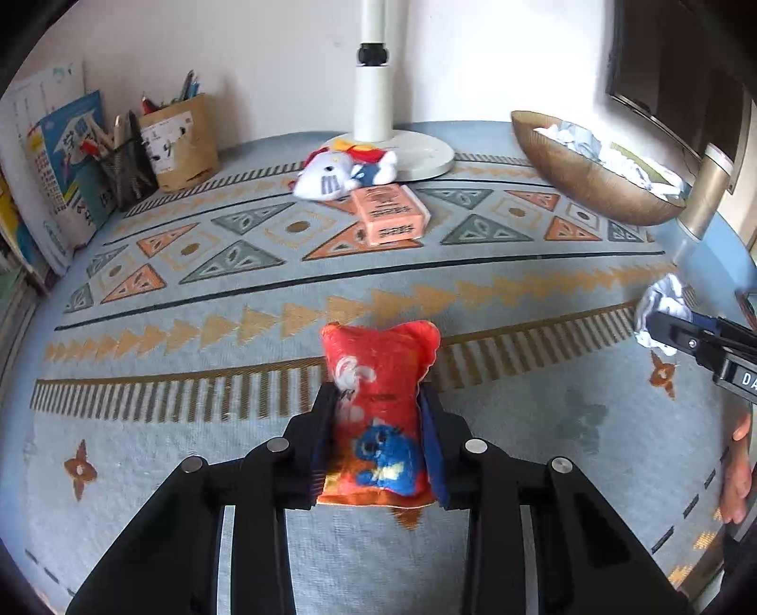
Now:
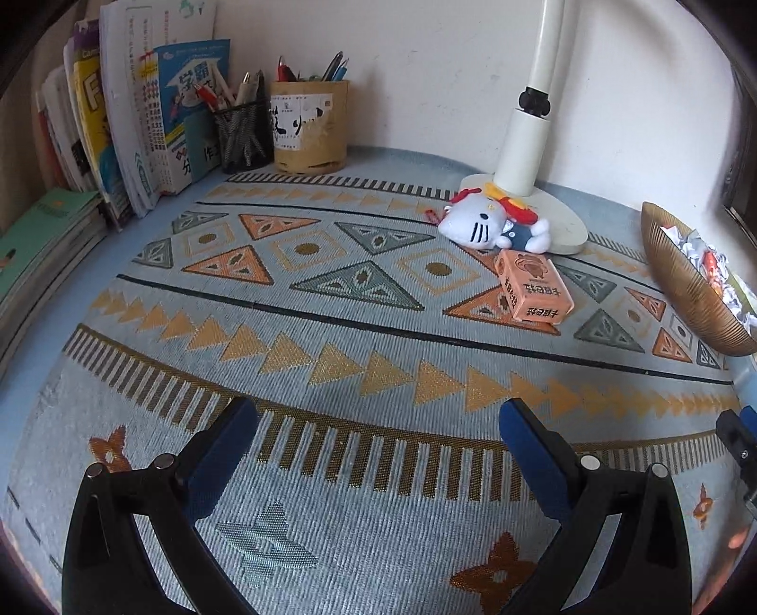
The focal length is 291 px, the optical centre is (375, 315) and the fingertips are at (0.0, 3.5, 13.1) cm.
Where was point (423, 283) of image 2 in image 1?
[284, 242]
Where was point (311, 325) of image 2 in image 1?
[197, 306]
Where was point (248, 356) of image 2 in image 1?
[155, 346]
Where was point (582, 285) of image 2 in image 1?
[450, 199]
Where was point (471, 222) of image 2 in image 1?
[318, 177]
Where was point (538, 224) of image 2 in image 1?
[384, 158]
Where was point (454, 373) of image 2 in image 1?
[316, 304]
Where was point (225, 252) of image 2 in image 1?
[130, 276]
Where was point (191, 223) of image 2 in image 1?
[101, 264]
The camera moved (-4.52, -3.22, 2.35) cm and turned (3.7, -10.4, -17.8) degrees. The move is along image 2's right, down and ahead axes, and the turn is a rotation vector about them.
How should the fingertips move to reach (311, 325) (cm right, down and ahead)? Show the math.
Same point in image 1: (197, 306)
Lens distortion: too large to triangulate
Depth ≈ 16.5 cm
Right of the camera = (x - centre x) × depth / focal length = (311 - 375) × 16.5 / 291 = -3.6 cm
Down from the camera = (y - centre y) × depth / focal length = (325 - 315) × 16.5 / 291 = 0.6 cm
Offset = (right, down, depth) - fingertips = (-3.6, 0.6, 16.5) - (0.0, 3.5, 13.1) = (-3.6, -2.9, 3.4) cm
Is that point where the fingertips would close? no
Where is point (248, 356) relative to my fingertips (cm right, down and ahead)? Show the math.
Same point in image 1: (155, 346)
Lens distortion: too large to triangulate
Depth ≈ 14.8 cm
Right of the camera ≈ -7.0 cm
Down from the camera ≈ 2.2 cm
Offset = (right, down, depth) - fingertips = (-7.0, 2.2, 14.8) - (0.0, 3.5, 13.1) = (-7.0, -1.3, 1.7) cm
Is that point where the fingertips would close? no
